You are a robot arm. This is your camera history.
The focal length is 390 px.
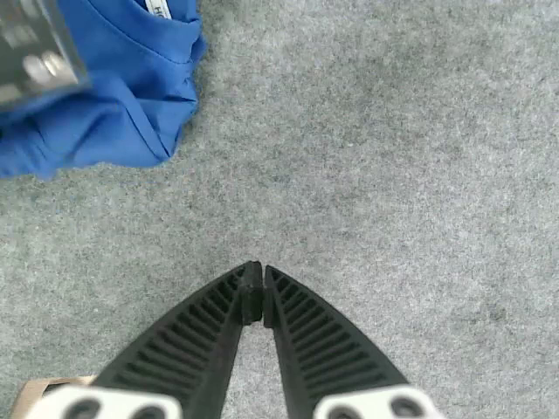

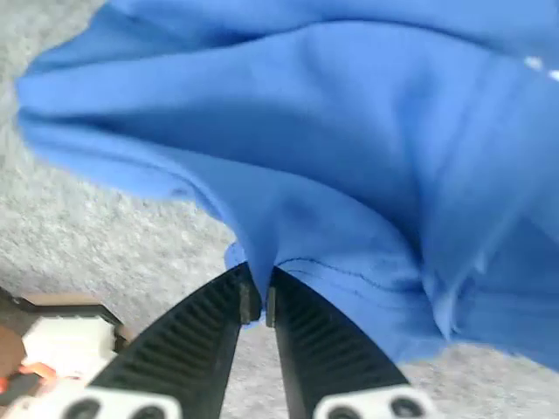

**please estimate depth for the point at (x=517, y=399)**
About 21.4 cm from the camera.

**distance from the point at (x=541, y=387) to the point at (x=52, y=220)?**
Around 26.3 cm.

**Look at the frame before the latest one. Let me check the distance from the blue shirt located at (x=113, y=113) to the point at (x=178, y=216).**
~7.2 cm

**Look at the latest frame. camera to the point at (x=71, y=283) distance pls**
The depth is 22.7 cm.

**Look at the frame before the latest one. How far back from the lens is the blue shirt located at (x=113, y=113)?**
That's 20.7 cm.

